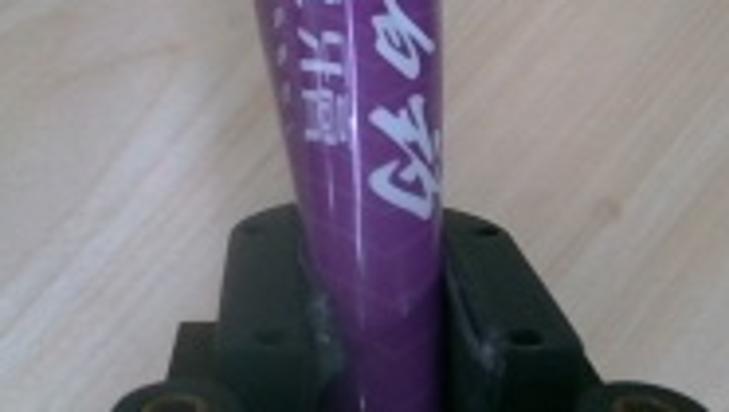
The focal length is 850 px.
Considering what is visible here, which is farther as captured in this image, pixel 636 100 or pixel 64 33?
pixel 636 100

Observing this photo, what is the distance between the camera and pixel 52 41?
0.540ft

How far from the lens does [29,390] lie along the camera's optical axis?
146mm

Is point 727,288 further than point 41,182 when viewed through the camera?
Yes

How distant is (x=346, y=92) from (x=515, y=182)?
0.10m

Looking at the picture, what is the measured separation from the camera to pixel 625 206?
0.598 ft

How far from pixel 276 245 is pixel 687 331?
112 mm

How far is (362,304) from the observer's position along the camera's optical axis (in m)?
0.09

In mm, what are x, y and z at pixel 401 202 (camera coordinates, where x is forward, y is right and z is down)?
(84, 3, 0)

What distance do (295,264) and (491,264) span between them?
0.068ft

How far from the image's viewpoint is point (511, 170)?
0.586 ft

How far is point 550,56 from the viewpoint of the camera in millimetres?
188

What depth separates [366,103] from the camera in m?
0.08

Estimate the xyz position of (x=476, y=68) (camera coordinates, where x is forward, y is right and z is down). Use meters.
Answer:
(0.184, 0.023, -0.029)

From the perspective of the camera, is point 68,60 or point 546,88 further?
point 546,88

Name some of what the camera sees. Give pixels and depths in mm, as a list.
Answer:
- tube [366,123]: 82 mm

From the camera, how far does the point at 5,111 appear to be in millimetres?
159

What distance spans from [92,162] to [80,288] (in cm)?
2.5
